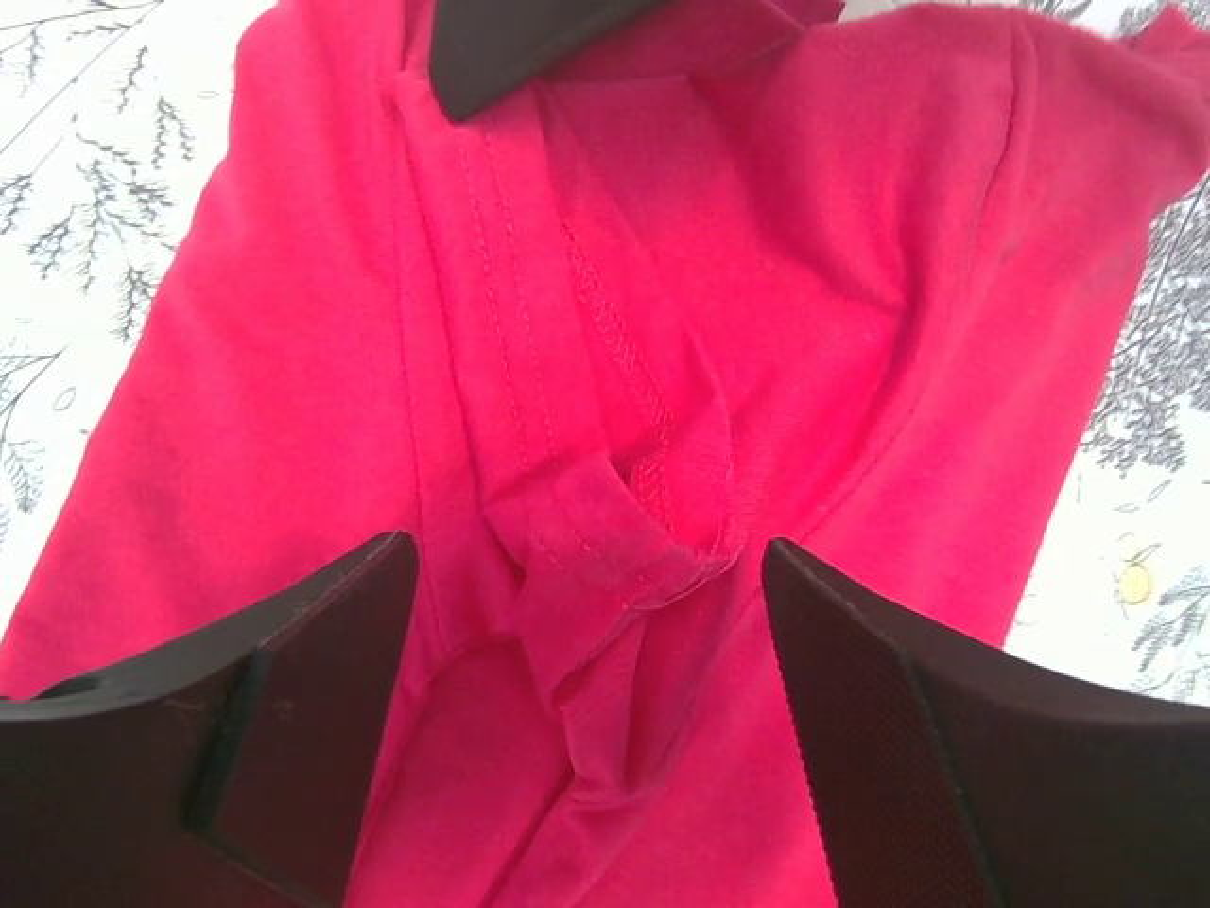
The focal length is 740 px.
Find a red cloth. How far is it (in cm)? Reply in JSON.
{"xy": [762, 275], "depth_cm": 18.3}
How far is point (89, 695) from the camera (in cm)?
6.9
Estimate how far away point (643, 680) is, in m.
0.159
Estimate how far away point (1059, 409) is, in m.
0.199
